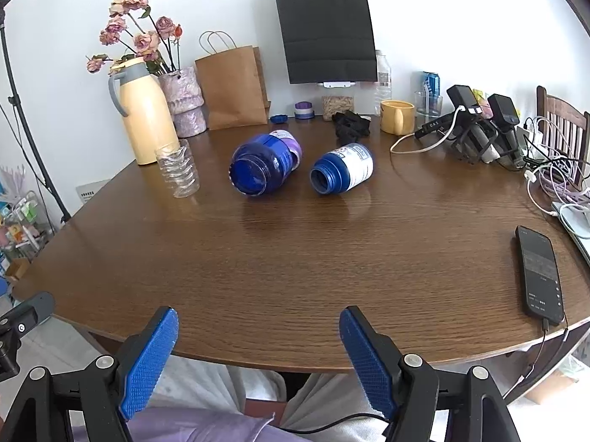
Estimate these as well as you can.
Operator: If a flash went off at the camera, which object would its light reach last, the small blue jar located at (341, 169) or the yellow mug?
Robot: the yellow mug
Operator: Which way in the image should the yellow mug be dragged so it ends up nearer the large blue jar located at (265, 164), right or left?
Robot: left
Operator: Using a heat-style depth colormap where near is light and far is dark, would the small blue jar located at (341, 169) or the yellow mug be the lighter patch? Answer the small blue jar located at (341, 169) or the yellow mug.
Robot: the small blue jar
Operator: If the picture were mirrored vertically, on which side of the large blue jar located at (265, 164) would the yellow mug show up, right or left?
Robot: right
